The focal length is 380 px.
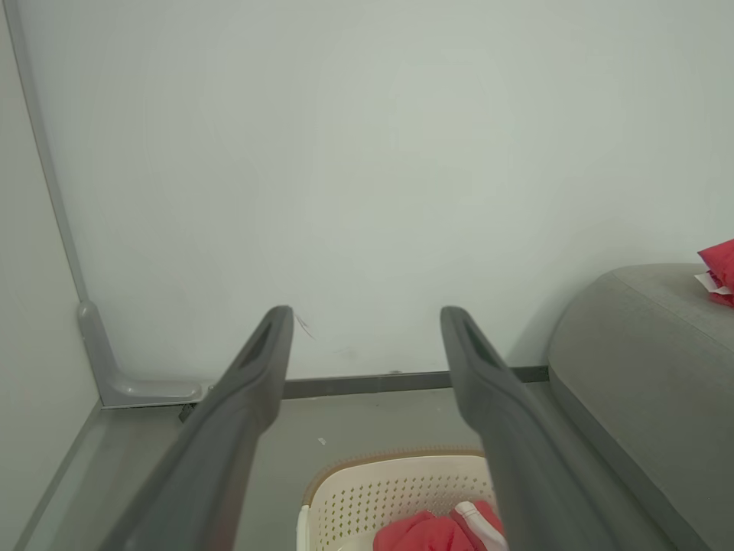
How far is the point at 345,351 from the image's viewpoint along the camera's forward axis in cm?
73.8

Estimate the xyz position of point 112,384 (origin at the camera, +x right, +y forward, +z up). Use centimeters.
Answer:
(-41.6, 61.6, -17.9)

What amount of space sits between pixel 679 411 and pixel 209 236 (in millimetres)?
719

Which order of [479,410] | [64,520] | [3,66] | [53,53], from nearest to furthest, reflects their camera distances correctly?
[479,410] < [3,66] < [53,53] < [64,520]

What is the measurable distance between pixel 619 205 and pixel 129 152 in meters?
0.808

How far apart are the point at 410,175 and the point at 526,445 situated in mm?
561

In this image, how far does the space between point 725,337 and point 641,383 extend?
0.130m

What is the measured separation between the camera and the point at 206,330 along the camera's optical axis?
0.664m

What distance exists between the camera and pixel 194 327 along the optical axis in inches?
25.85

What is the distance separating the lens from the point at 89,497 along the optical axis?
551 millimetres

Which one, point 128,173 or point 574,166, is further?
point 574,166

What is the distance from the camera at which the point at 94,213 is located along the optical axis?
541 millimetres

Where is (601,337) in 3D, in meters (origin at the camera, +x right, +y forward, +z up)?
(0.399, 0.633, -0.106)

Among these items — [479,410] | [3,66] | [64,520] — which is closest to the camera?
[479,410]

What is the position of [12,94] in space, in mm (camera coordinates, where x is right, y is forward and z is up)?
(-403, 408, 206)

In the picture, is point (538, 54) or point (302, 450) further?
point (302, 450)

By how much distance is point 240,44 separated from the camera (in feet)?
1.561

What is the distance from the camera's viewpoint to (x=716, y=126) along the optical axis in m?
0.627

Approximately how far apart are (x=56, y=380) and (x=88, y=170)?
0.291 meters

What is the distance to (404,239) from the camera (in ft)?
2.115

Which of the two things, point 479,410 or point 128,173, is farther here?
point 128,173

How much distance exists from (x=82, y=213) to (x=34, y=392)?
0.247 m

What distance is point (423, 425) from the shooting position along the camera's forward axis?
726 millimetres
